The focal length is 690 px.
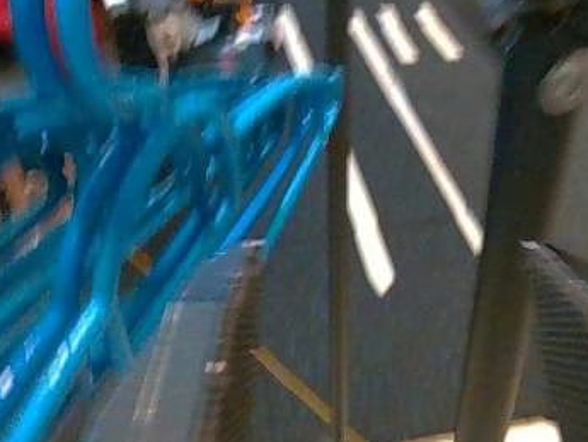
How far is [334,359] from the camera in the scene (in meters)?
0.692

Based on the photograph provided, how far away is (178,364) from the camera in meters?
0.080

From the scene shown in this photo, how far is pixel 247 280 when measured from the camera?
0.096 meters

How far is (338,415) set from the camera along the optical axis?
0.743 metres

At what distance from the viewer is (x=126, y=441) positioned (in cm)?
7.2

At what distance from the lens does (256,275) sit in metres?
0.100

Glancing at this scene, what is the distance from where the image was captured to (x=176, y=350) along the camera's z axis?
82 mm

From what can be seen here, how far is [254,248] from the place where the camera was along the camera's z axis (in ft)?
0.339

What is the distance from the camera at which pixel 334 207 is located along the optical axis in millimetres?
553
